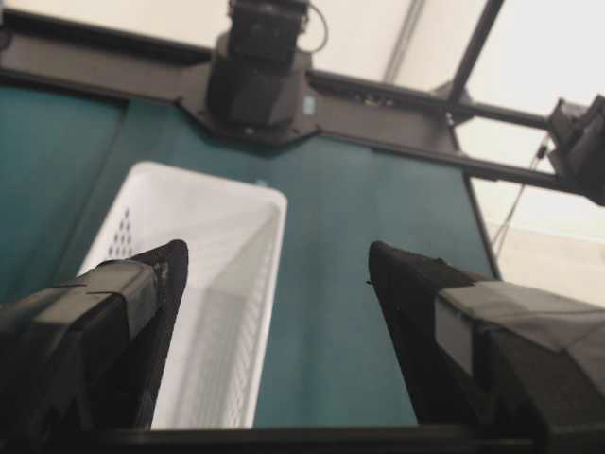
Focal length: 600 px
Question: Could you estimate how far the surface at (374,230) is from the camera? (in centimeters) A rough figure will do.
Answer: approx. 72 cm

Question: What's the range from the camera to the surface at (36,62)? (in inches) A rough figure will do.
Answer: approx. 32 in

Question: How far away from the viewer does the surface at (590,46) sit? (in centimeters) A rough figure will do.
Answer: approx. 147 cm

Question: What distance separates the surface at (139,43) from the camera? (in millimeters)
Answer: approx. 903 mm

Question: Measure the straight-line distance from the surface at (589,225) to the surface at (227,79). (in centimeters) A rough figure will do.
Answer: approx. 177 cm

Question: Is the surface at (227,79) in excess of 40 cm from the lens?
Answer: yes

